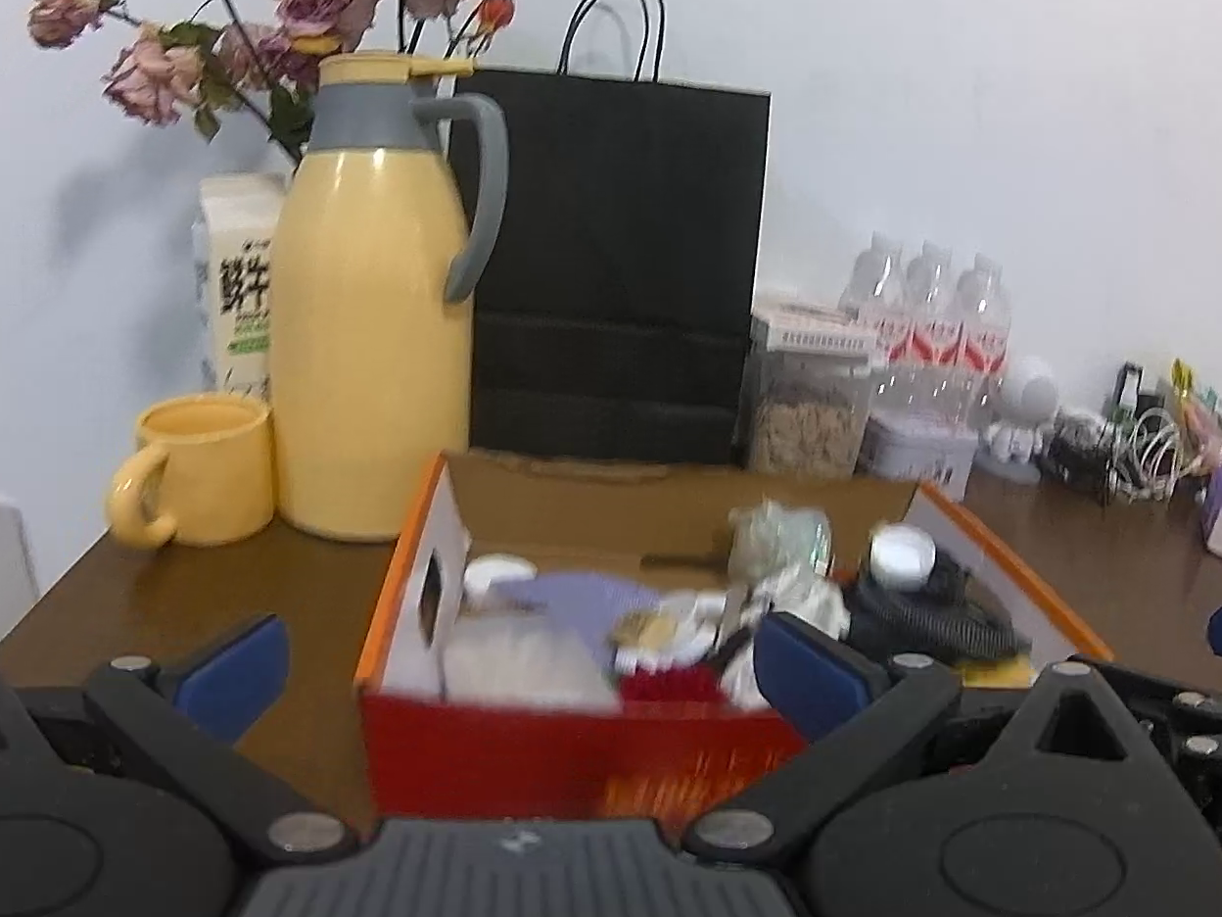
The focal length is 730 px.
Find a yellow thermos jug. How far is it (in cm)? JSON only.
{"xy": [377, 263], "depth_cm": 42.5}
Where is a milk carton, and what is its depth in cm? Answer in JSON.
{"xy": [241, 206], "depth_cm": 50.6}
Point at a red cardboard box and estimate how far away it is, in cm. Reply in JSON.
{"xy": [665, 762], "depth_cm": 24.3}
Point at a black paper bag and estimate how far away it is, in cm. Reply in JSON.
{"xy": [611, 315], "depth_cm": 58.3}
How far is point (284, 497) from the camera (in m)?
0.49
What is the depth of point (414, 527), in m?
0.35
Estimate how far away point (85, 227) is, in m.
0.67
